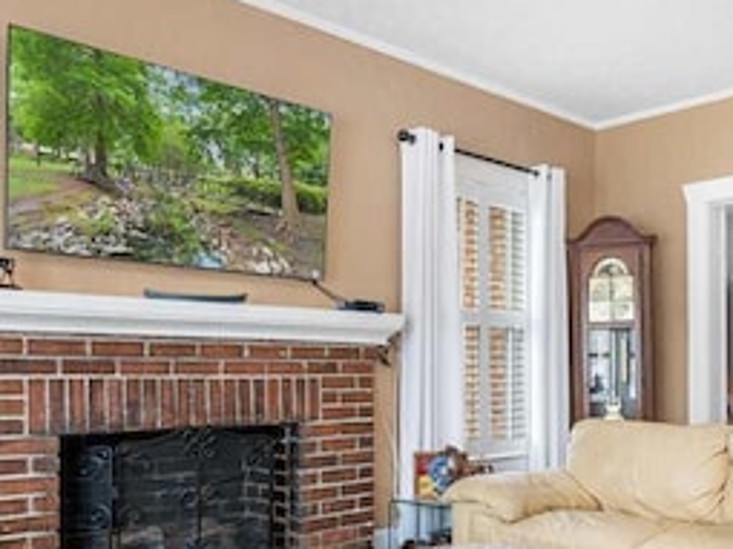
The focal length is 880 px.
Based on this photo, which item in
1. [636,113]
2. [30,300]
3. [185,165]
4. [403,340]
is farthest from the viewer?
[636,113]

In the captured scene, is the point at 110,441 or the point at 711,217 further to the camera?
the point at 711,217

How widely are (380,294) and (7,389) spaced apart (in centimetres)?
187

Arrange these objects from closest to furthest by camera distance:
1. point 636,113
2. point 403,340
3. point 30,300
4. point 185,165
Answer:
point 30,300 → point 185,165 → point 403,340 → point 636,113

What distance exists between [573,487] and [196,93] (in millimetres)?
2303

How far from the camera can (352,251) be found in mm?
4436

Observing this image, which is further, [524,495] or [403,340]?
[403,340]

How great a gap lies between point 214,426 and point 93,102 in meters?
1.35

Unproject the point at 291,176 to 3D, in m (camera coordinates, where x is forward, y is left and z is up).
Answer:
(4.19, 0.32, 0.43)

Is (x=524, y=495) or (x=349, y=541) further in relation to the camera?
(x=349, y=541)

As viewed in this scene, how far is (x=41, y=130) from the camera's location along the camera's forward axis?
3.45 meters

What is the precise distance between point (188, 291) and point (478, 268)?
1.83 meters

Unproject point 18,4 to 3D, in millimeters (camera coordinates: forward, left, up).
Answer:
(3550, 1230, 963)

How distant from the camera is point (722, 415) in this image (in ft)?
16.4

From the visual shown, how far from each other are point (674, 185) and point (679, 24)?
140cm

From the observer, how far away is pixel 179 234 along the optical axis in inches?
149

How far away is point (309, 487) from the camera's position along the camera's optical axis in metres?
3.99

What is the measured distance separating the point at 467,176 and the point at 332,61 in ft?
3.35

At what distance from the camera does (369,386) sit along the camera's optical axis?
4299 millimetres

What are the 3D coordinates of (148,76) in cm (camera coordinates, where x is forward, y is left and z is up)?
(376, 83, 77)

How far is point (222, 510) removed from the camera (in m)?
3.89

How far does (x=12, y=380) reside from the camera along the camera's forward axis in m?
3.25

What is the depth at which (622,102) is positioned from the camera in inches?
211
